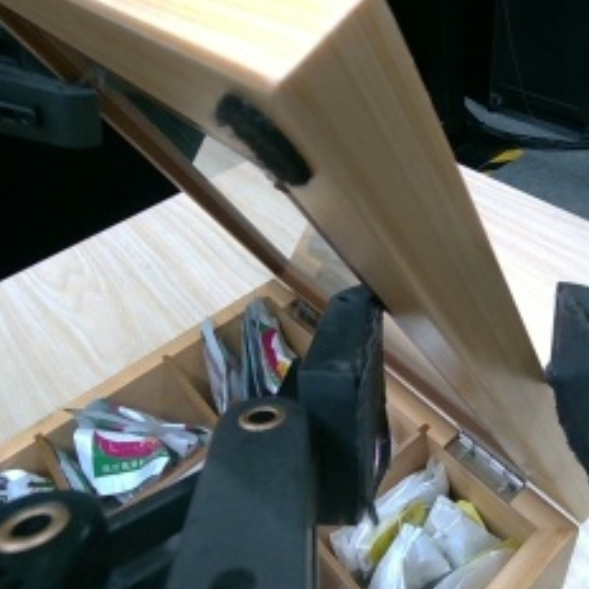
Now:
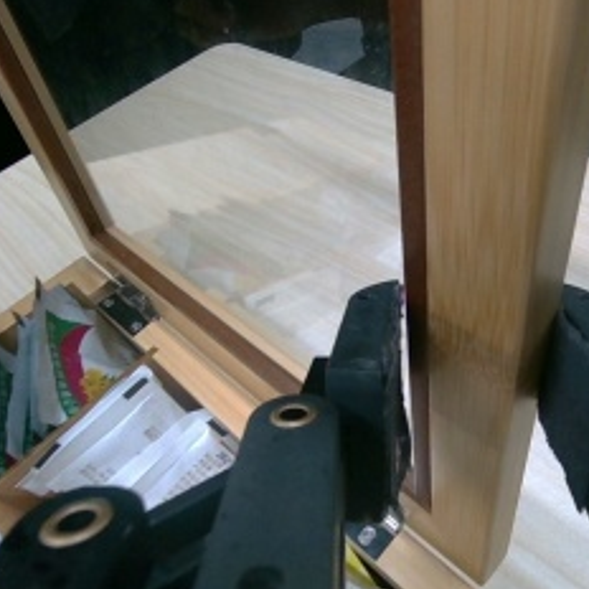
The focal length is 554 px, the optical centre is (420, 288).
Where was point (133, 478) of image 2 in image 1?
hidden
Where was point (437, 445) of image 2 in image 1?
hidden
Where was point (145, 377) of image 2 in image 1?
hidden
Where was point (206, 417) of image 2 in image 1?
hidden
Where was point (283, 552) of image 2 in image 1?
on the gripper
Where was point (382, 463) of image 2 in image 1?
on the gripper
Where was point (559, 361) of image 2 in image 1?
on the gripper
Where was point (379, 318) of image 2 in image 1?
on the gripper
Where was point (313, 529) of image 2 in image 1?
on the gripper
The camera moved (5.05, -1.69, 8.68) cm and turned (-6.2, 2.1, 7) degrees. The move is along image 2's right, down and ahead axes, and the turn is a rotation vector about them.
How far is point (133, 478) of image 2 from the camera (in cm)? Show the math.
In image 1: hidden, so can't triangulate
Depth ≈ 19.5 cm
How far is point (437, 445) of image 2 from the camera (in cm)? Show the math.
In image 1: hidden, so can't triangulate
Depth ≈ 10.7 cm
